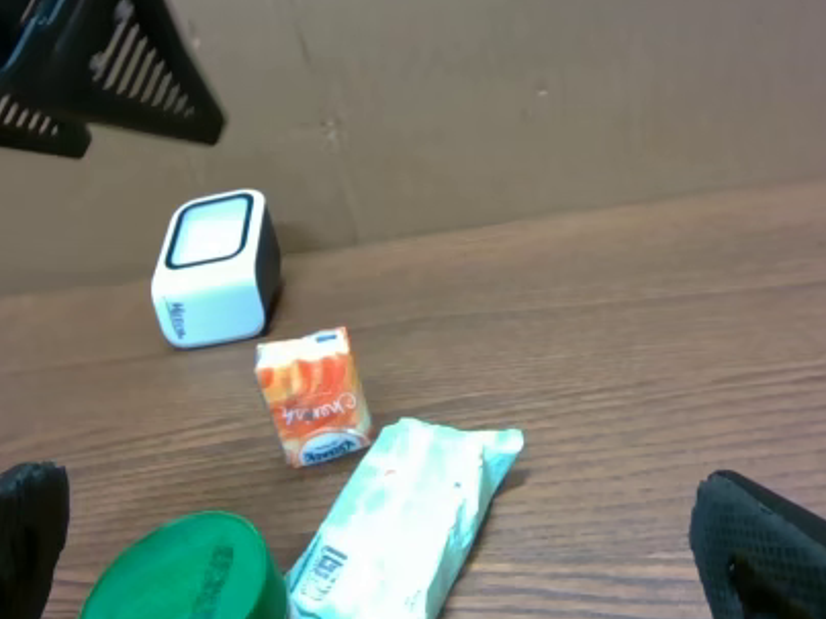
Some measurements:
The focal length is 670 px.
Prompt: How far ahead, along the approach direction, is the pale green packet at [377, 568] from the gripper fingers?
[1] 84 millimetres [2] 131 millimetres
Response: [2] 131 millimetres

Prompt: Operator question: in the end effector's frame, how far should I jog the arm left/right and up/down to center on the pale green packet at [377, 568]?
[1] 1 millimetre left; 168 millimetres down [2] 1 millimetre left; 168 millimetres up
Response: [1] 1 millimetre left; 168 millimetres down

